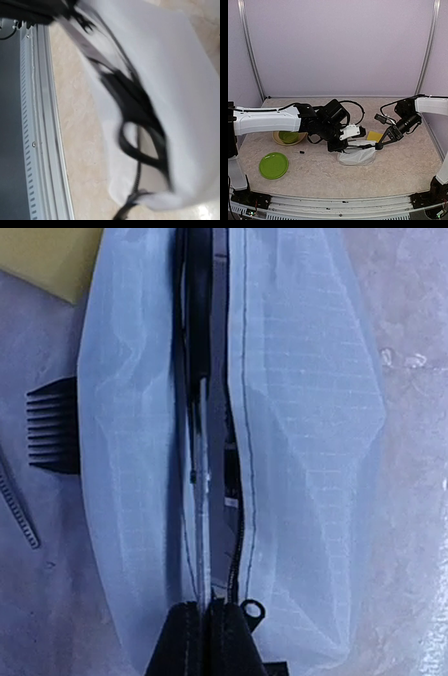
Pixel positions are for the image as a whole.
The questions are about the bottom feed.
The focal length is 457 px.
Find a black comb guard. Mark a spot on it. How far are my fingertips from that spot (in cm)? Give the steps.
Where the fingertips would meet: at (203, 622), depth ≈ 9.4 cm
Black comb guard: at (56, 424), depth ≈ 23.3 cm
Ahead = object depth - fingertip depth = 23.3 - 9.4 = 13.9 cm
Right of the fingertips ≈ -7.6 cm
Down from the fingertips ≈ -3.6 cm
Distance = √(ahead² + right² + down²) = √(13.9² + (-7.6)² + (-3.6)²) = 16.2 cm
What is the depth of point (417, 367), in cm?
20.0
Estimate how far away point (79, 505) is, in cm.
23.1
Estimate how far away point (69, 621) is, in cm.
22.8
